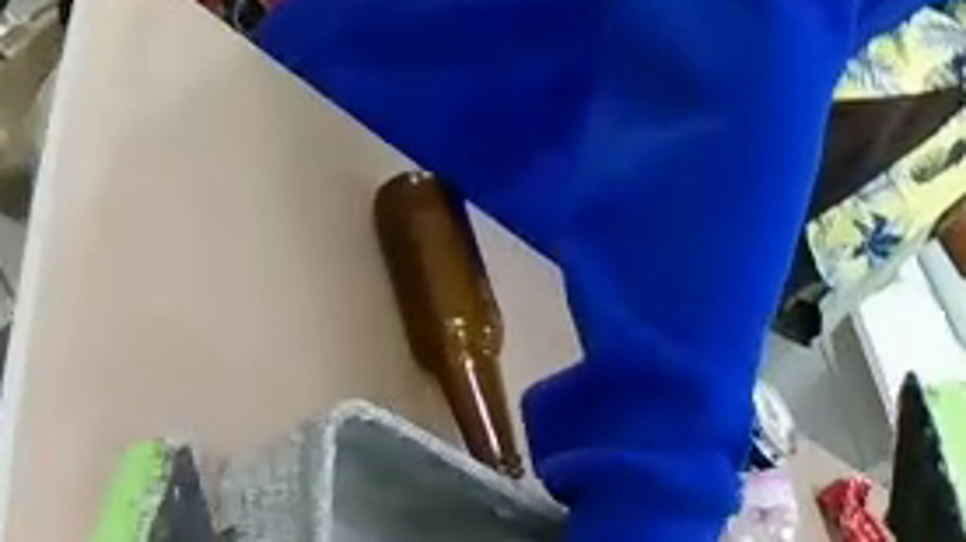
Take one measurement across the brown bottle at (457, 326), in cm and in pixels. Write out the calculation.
Actual size ≈ 5.3 cm
Endpoints: (412, 340), (499, 314)
Size in pixels = √((499 − 412)² + (340 − 314)²) = 91 px
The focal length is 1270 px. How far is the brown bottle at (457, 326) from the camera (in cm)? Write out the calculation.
Depth = focal length × actual size / size in pixels = 1270 × 5.3 / 91 = 74.0 cm
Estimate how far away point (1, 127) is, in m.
1.54
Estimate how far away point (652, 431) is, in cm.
54.5
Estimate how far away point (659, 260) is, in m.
0.56
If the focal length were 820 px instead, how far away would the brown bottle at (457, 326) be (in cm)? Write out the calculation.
Depth = focal length × actual size / size in pixels = 820 × 5.3 / 91 = 47.8 cm
